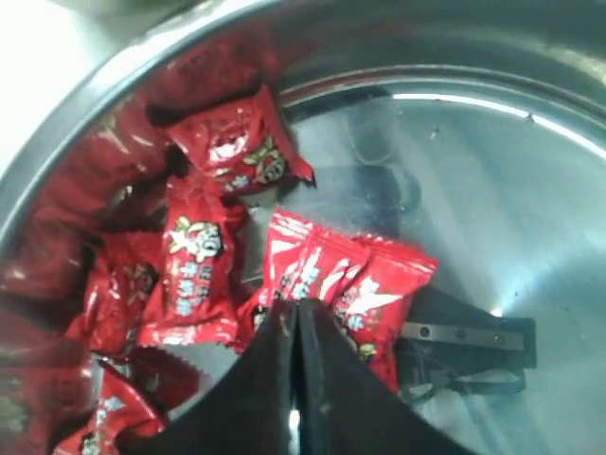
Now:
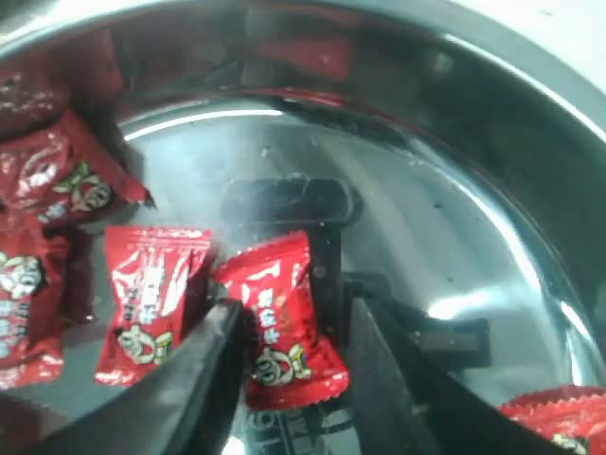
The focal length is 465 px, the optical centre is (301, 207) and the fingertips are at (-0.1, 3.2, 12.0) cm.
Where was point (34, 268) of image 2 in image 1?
[215, 235]
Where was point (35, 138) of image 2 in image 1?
[224, 111]
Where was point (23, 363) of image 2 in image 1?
[201, 322]
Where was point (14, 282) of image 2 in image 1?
[199, 247]
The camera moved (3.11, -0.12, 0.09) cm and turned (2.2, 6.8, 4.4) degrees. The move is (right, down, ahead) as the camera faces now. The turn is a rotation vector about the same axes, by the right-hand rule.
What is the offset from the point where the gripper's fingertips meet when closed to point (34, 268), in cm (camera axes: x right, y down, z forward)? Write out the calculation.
Same point in image 1: (215, 235)
Lens distortion: small
With the camera's turn undone = (215, 235) rotated by (-2.2, -6.8, -4.4) degrees = (159, 263)
Shift in x = 159 - 34 = 125 px
Pixels from centre = 159 - 301 = -142 px
Depth = (focal length * move right - pixels from centre * move ahead) / shift = (465 * 3.11 - (-142) * 0.09) / 125 = (1446.15 - (-12.78)) / 125 = 1458.93 / 125 = 11.7 cm
Right of the camera = (x - centre x) * depth / focal length = (34 - 301) * 11.7 / 465 = -6.7 cm
Down from the camera = (y - centre y) * depth / focal length = (268 - 207) * 11.7 / 465 = 1.5 cm
Offset = (right, down, depth) - fingertips = (-6.7, 1.5, 11.7) - (-0.1, 3.2, 12.0) = (-6.6, -1.7, -0.3) cm
Is that point where the fingertips would close? no
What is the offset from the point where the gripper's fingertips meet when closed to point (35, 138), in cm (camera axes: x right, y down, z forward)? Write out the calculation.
Same point in image 1: (224, 111)
Lens distortion: small
With the camera's turn undone = (224, 111) rotated by (-2.2, -6.8, -4.4) degrees = (160, 136)
Shift in x = 160 - 35 = 125 px
Pixels from centre = 160 - 301 = -141 px
Depth = (focal length * move right - pixels from centre * move ahead) / shift = (465 * 3.11 - (-141) * 0.09) / 125 = (1446.15 - (-12.69)) / 125 = 1458.84 / 125 = 11.7 cm
Right of the camera = (x - centre x) * depth / focal length = (35 - 301) * 11.7 / 465 = -6.7 cm
Down from the camera = (y - centre y) * depth / focal length = (138 - 207) * 11.7 / 465 = -1.7 cm
Offset = (right, down, depth) - fingertips = (-6.7, -1.7, 11.7) - (-0.1, 3.2, 12.0) = (-6.6, -4.9, -0.3) cm
Is that point where the fingertips would close? no
